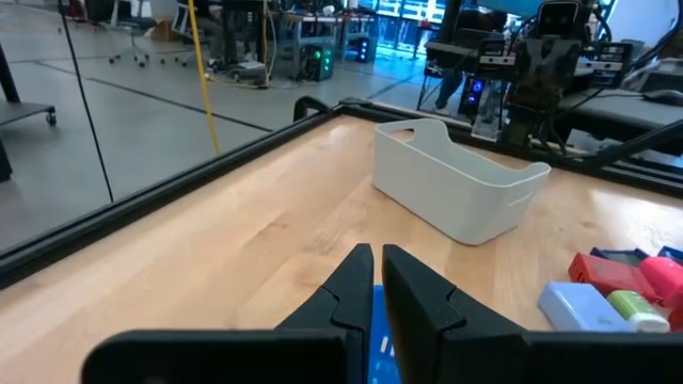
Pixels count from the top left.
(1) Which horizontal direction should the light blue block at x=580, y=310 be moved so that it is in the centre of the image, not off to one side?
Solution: Left.
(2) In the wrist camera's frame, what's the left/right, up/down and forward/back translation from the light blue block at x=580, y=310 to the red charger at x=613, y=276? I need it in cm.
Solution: Right by 6.6cm, up by 1.7cm, forward by 4.8cm.
